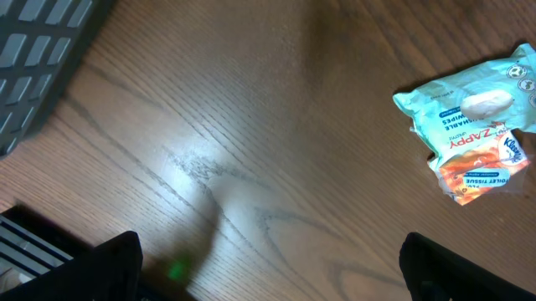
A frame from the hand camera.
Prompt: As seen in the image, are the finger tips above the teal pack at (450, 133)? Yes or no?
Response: no

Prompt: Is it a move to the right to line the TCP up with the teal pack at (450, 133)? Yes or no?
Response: yes

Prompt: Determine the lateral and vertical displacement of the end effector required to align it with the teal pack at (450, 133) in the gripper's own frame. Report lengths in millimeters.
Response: right 162 mm; down 20 mm

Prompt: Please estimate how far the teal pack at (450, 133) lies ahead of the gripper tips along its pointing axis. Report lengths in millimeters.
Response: approximately 155 mm

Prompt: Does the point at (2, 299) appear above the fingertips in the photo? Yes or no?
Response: no

